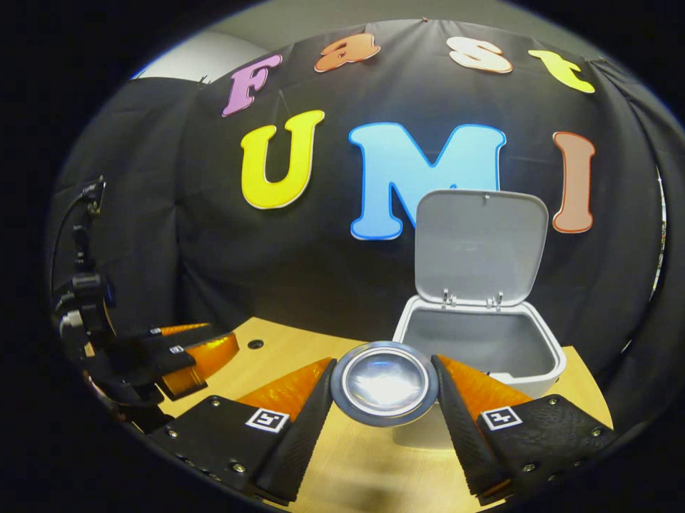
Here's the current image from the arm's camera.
[INFO] camera-to-pop can located at 384,382 distance: 10.5 cm
[INFO] lens-to-garbage bin located at 481,342 distance: 32.4 cm
[INFO] the pop can located at 384,382–the garbage bin located at 481,342 distance: 32.6 cm
[INFO] the point at 468,326-the point at 308,269 closer to camera: The point at 468,326
[INFO] direct distance the point at 529,117–the point at 569,302: 57.9 cm
[INFO] farther target (the point at 569,302, the point at 456,313): The point at 569,302
